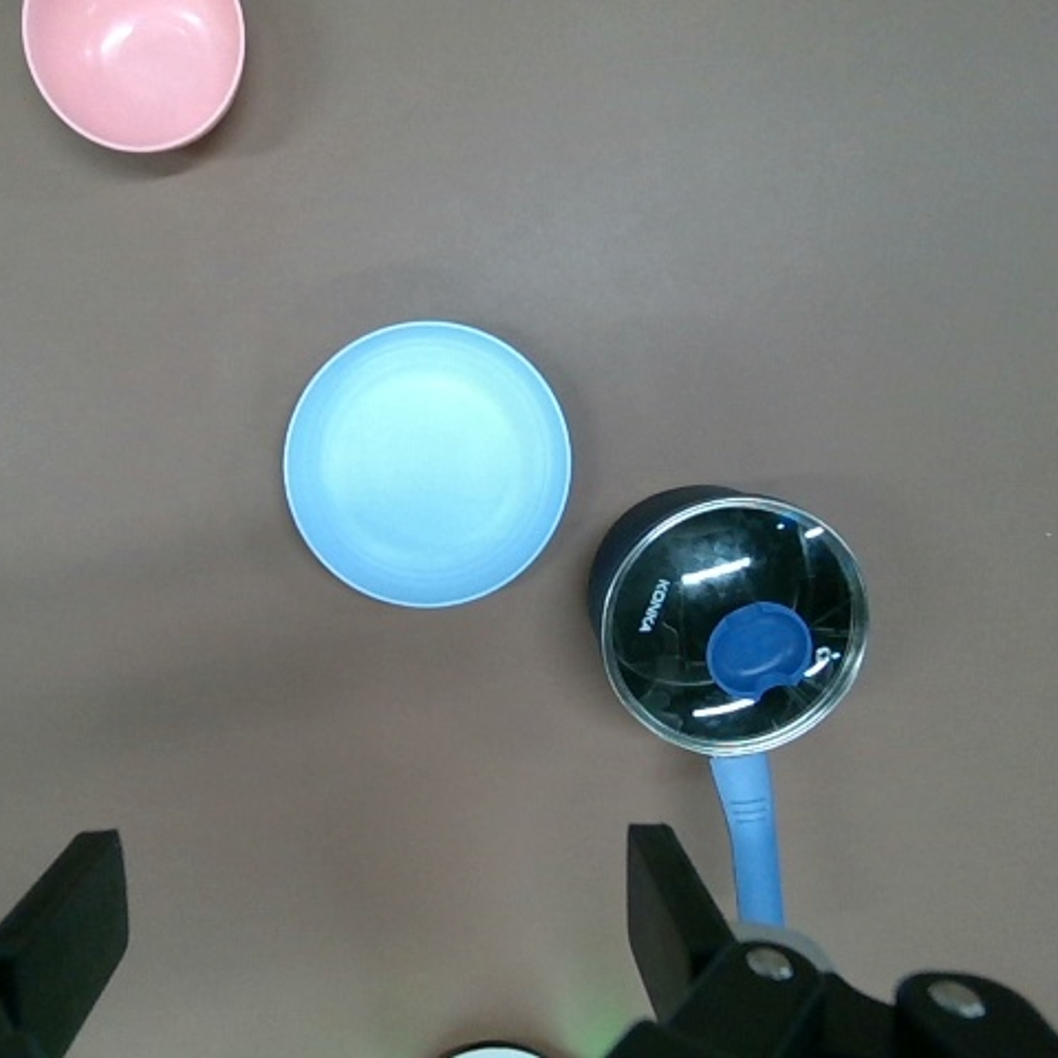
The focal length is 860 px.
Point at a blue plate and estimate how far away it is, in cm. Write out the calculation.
Position in the image: (430, 461)
Edges: (283, 465), (571, 465)
Apparent size = 571 - 283 = 288 px
True size ≈ 20.1 cm
Depth = focal length × true size / apparent size = 860 × 20.1 / 288 = 60.0 cm
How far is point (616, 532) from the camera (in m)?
0.601
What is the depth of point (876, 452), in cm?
60.5
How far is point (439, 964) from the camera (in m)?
0.684
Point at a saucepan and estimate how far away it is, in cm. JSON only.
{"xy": [737, 624], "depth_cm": 49.3}
